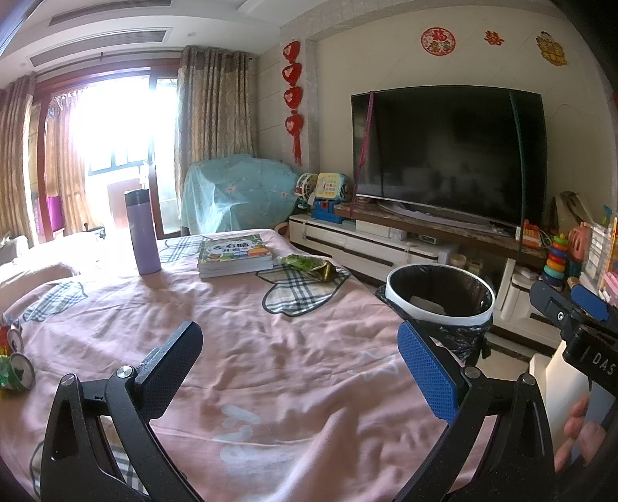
The vector from the surface at [496, 245] to the surface at [213, 59] has a length of 9.8ft.
Relative to the camera, the surface at [184, 162] sits at a depth of 6.9ft.
The z-distance from the camera to the surface at [320, 245] is 5.4ft.
The z-distance from the camera to the surface at [496, 245] is 2.6ft.
The distance between the lens and the surface at [464, 334] is 0.8ft.
The distance from the camera to the surface at [322, 292] is 1.3ft.
Comparing the surface at [213, 59] with the surface at [336, 57], the object at greater depth is the surface at [213, 59].
The surface at [464, 334] and the surface at [322, 292] are 0.8ft apart.
